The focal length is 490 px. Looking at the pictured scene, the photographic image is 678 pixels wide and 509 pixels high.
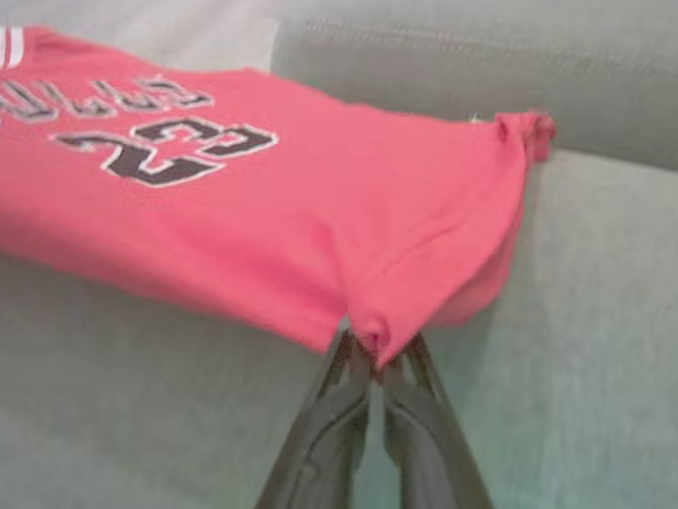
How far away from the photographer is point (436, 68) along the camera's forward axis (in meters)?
0.42

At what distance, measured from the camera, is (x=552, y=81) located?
0.39m

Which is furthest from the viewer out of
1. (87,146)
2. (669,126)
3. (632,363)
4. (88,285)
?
(669,126)

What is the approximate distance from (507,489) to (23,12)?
64.57 inches

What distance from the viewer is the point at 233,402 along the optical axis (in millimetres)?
159

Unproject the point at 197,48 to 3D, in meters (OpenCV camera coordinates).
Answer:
(-0.310, -0.453, 1.120)

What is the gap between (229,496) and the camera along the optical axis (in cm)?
14.0

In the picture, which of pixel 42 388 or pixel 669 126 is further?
pixel 669 126

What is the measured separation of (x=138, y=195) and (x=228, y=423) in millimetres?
98

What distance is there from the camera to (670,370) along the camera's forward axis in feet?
0.50

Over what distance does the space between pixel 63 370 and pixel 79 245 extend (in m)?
0.04

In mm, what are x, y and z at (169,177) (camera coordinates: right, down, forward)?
(-70, -32, 208)

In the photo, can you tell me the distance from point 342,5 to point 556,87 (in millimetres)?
204

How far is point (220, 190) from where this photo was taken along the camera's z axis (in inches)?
7.74

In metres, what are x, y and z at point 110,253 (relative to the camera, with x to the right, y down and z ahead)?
(-0.078, 0.000, 0.172)

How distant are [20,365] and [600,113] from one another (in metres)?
0.41

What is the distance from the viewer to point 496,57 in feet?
1.32

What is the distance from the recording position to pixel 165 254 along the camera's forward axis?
168mm

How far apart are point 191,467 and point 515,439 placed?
0.10 metres

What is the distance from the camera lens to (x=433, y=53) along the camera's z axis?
42.1 cm

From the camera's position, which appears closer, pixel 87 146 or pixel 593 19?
pixel 87 146

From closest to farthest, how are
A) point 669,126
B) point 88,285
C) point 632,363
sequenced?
point 632,363
point 88,285
point 669,126

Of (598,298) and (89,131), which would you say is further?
(89,131)
